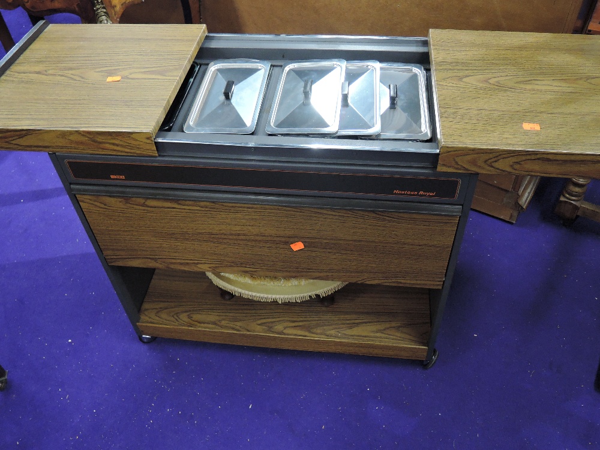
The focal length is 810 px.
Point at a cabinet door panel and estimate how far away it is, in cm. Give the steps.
Location: (272, 240)
Endpoints: (92, 228), (449, 252)
Size in pixels = √((449 - 92)² + (252 - 228)²) = 358 px
Real size ≈ 80.4 cm
Depth = focal length × real size / size in pixels = 810 × 80.4 / 358 = 181.9 cm
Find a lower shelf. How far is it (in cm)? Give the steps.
Location: (291, 322)
Endpoints: (142, 308), (428, 327)
Size in pixels = √((428 - 142)² + (327 - 308)²) = 287 px
Real size ≈ 75.4 cm
Depth = focal length × real size / size in pixels = 810 × 75.4 / 287 = 212.8 cm
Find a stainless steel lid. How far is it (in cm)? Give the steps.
Location: (229, 97)
Endpoints: (198, 132), (261, 61)
Size in pixels = √((261 - 198)² + (132 - 61)²) = 95 px
Real size ≈ 20.7 cm
Depth = focal length × real size / size in pixels = 810 × 20.7 / 95 = 176.5 cm
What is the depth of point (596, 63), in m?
1.73
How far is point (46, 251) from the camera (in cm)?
244.2
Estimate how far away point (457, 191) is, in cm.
165.7
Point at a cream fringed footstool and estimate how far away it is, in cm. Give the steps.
Location: (273, 287)
Endpoints: (211, 280), (347, 284)
Size in pixels = √((347 - 211)² + (284 - 280)²) = 136 px
Real size ≈ 35.1 cm
Depth = focal length × real size / size in pixels = 810 × 35.1 / 136 = 209.1 cm
